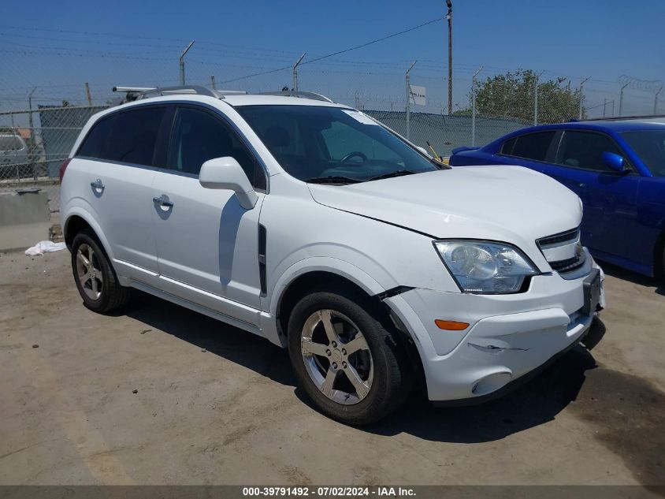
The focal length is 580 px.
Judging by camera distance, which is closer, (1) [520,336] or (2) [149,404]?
(1) [520,336]

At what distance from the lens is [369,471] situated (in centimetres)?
278

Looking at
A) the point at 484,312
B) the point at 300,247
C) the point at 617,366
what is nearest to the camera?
the point at 484,312

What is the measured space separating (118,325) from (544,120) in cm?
2112

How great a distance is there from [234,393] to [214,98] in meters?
1.94

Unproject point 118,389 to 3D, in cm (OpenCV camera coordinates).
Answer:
(-136, 89, 373)

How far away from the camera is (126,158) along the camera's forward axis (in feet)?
14.9

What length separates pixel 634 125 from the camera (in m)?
6.13

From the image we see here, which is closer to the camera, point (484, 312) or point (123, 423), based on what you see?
point (484, 312)

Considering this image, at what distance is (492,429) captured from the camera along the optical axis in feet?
10.3

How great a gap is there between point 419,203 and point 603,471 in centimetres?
153

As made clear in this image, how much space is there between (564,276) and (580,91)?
62.9 feet

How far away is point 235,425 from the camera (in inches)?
128

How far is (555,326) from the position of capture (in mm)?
2794

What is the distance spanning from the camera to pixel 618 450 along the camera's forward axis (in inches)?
115

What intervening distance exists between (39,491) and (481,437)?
2.17m

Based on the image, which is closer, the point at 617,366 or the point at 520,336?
the point at 520,336

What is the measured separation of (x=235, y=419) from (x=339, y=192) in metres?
1.40

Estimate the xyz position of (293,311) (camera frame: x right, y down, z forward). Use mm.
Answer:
(-216, 345, 3238)

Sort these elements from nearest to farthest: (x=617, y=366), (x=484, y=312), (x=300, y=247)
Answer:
1. (x=484, y=312)
2. (x=300, y=247)
3. (x=617, y=366)

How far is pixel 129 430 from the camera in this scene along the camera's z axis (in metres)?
3.23

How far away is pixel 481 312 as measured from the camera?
2.66 m

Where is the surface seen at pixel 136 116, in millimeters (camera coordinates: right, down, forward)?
(-1541, -1048, 4603)
